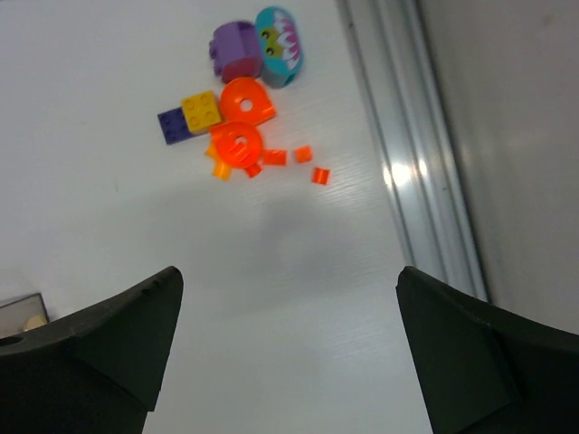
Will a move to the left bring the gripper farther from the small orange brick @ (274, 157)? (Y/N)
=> N
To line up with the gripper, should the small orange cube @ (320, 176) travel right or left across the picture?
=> left
